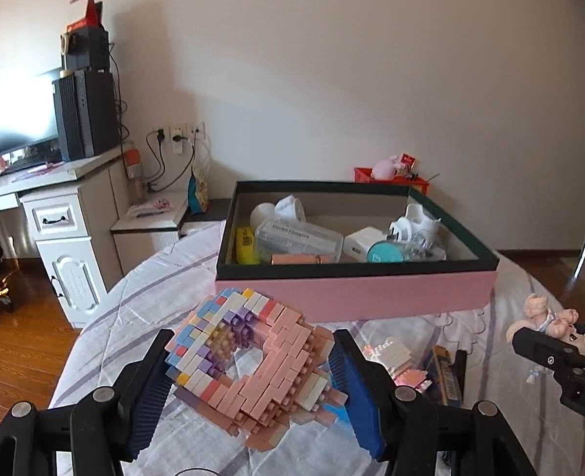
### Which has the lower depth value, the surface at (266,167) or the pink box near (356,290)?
the pink box near (356,290)

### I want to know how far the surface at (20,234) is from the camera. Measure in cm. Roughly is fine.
~141 centimeters

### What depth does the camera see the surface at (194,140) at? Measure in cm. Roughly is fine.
~133 centimeters

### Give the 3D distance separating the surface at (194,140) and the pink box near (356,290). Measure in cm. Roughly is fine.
~130 centimeters

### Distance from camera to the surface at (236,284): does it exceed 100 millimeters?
yes

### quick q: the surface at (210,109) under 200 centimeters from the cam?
yes

